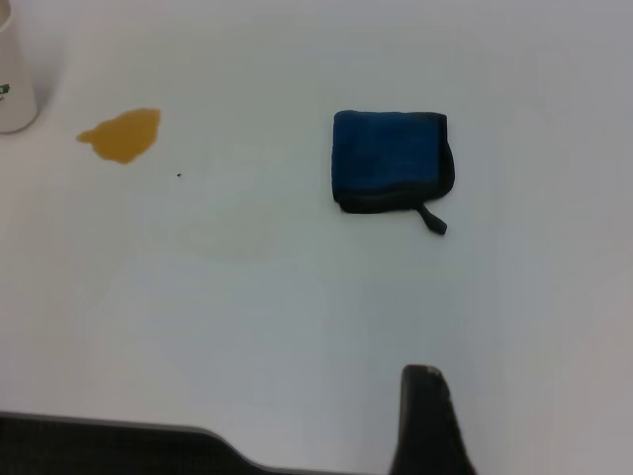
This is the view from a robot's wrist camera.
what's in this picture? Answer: A pale tabletop with a folded dark blue and black cloth item, an orange-brown spill, and part of a white cup at the left edge.
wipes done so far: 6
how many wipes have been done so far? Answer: 6 wipes have been done so far.
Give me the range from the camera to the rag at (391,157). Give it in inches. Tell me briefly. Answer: Roughly 22.7 inches.
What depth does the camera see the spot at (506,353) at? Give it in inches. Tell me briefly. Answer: 19.4 inches or so.
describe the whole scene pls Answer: A light-coloured table fills most of the view, with a folded blue cloth item with black edging lying near the top middle. To the left there's an orange-brown patch that looks like a spill, next to a white cup that's cut off by the frame. Dark gripper parts show along the bottom edge.
